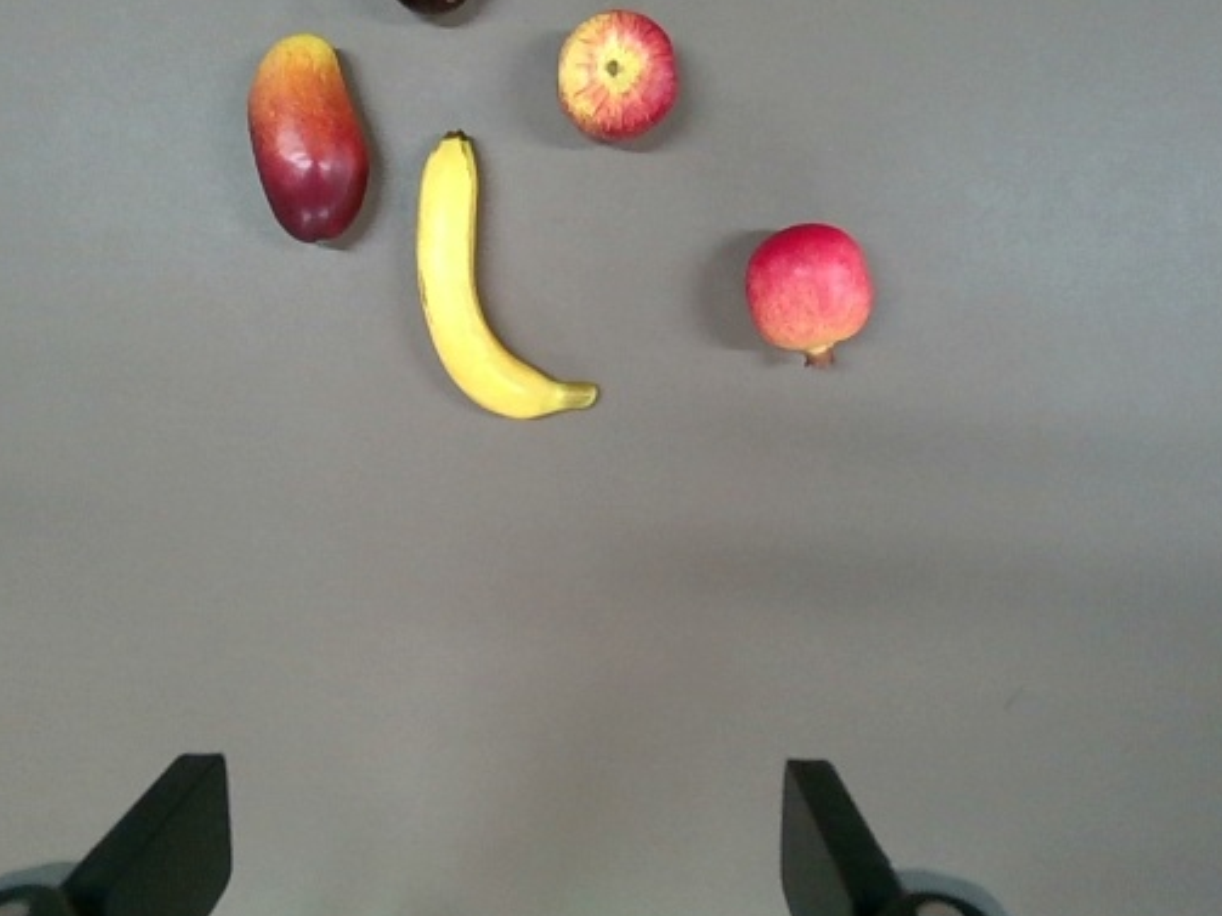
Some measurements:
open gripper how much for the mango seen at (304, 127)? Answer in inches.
Roughly 2.6 inches.
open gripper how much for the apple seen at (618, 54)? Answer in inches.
Roughly 2.7 inches.
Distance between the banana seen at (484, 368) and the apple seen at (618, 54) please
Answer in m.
0.202 metres
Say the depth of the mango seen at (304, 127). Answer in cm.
Close to 55.1 centimetres.
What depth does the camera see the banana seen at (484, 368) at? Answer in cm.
The camera is 59.9 centimetres from the banana seen at (484, 368).
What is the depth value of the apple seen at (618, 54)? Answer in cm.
53.7 centimetres, roughly.
